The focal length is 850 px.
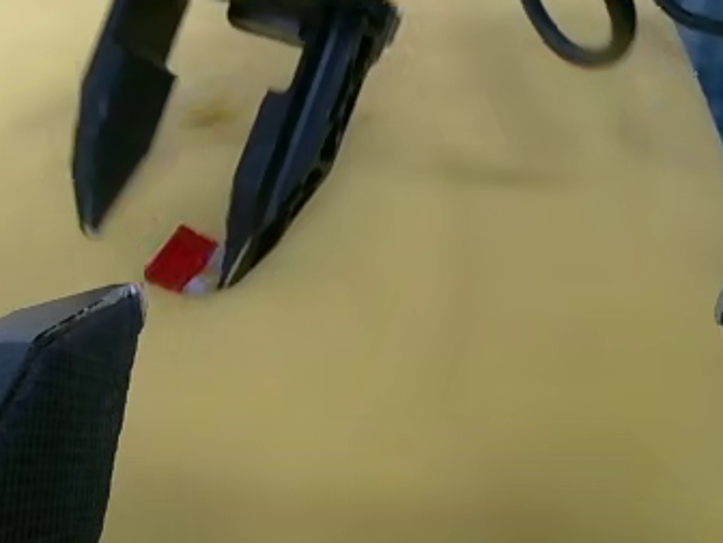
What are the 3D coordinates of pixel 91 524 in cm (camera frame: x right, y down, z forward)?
(-2.7, 2.5, 8.4)

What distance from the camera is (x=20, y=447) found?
6.8 centimetres

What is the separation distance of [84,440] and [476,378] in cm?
12.3

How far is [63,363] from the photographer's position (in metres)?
0.077

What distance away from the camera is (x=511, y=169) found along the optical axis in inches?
10.23

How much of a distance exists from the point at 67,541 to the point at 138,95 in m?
0.185

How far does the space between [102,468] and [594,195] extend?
7.56 inches

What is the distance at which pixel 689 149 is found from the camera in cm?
26.7

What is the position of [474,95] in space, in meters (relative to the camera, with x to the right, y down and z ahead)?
(0.040, -0.062, 0.297)

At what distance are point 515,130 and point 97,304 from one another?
0.211m

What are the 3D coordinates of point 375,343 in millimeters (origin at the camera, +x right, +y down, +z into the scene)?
(3, 17, 203)

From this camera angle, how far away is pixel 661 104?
289 mm

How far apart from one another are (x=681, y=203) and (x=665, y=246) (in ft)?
0.075

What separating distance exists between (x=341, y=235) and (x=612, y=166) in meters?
0.089

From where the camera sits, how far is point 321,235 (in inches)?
9.30

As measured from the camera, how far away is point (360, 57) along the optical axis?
225mm

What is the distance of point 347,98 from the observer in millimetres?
226

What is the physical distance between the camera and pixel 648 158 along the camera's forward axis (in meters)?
0.264
